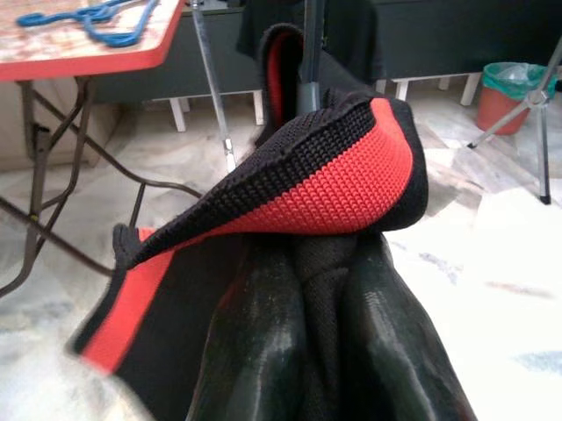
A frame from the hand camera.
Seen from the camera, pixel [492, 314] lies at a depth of 845 millimeters.
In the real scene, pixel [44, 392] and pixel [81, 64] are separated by 689 millimeters, point to point.
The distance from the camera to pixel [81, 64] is 388 millimeters.
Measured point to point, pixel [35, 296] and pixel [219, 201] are 1059 millimeters apart.
